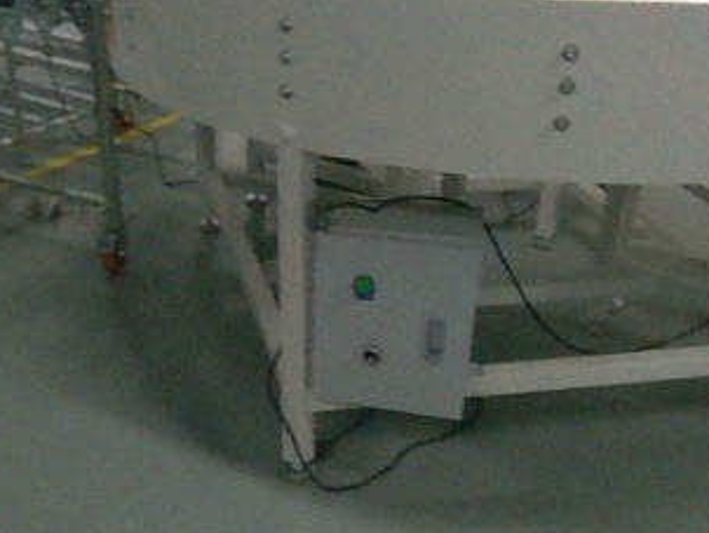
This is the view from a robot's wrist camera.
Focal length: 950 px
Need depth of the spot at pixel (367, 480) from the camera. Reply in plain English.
Along the camera's viewing axis, the spot at pixel (367, 480) is 1.69 m out.

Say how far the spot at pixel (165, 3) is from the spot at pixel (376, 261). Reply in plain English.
The distance from the spot at pixel (165, 3) to the spot at pixel (376, 261) is 0.51 m.

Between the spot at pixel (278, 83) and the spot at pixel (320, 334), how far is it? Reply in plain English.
The 3D distance between the spot at pixel (320, 334) and the spot at pixel (278, 83) comes to 0.41 m.

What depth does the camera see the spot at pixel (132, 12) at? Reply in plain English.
Seen from the camera, the spot at pixel (132, 12) lies at a depth of 1.59 m.

